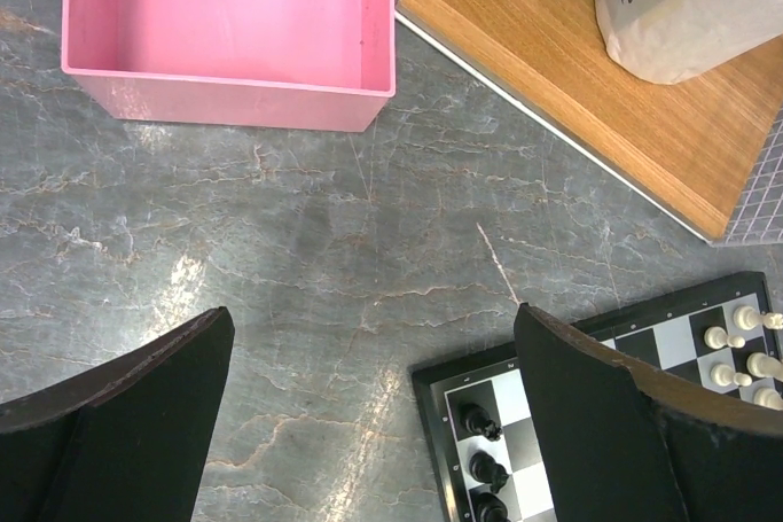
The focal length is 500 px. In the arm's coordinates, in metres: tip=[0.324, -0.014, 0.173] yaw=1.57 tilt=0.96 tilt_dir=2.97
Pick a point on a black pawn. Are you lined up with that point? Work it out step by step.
Black pawn: pixel (487, 472)
Going straight down, the gripper lands at: (313, 305)
Gap right in the image ≈ 0.107 m
Gap up in the image ≈ -0.105 m
Image right, in the arm's axes = (cos(yaw), sin(yaw)) = (cos(1.57), sin(1.57)) = (0.001, 1.000)
Image up, in the arm's axes = (-sin(yaw), cos(yaw)) = (-1.000, 0.001)
Move = gap right × image right + gap up × image up = 0.107 × (0.001, 1.000) + (-0.105) × (-1.000, 0.001) = (0.105, 0.107) m
Goal = tip + move = (0.324, -0.014) + (0.105, 0.107) = (0.429, 0.093) m
Length of the move = √(0.105² + 0.107²) = 0.150 m
Lined up (within 0.02 m)? 0.150 ≥ 0.02, so no
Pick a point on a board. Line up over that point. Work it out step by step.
Board: pixel (652, 330)
Going straight down, the gripper lands at: (313, 305)
Gap right in the image ≈ 0.236 m
Gap up in the image ≈ -0.021 m
Image right, in the arm's axes = (cos(yaw), sin(yaw)) = (cos(1.57), sin(1.57)) = (0.001, 1.000)
Image up, in the arm's axes = (-sin(yaw), cos(yaw)) = (-1.000, 0.001)
Move = gap right × image right + gap up × image up = 0.236 × (0.001, 1.000) + (-0.021) × (-1.000, 0.001) = (0.021, 0.236) m
Goal = tip + move = (0.324, -0.014) + (0.021, 0.236) = (0.345, 0.222) m
Length of the move = √(0.021² + 0.236²) = 0.237 m
Lined up before the move (within 0.02 m)? 0.237 ≥ 0.02, so no
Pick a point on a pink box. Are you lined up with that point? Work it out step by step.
Pink box: pixel (231, 53)
Going straight down, the gripper lands at: (313, 305)
Gap right in the image ≈ -0.051 m
Gap up in the image ≈ 0.152 m
Image right, in the arm's axes = (cos(yaw), sin(yaw)) = (cos(1.57), sin(1.57)) = (0.001, 1.000)
Image up, in the arm's axes = (-sin(yaw), cos(yaw)) = (-1.000, 0.001)
Move = gap right × image right + gap up × image up = -0.051 × (0.001, 1.000) + 0.152 × (-1.000, 0.001) = (-0.152, -0.051) m
Goal = tip + move = (0.324, -0.014) + (-0.152, -0.051) = (0.172, -0.065) m
Length of the move = √((-0.152)² + (-0.051)²) = 0.160 m
Lined up (within 0.02 m)? 0.160 ≥ 0.02, so no
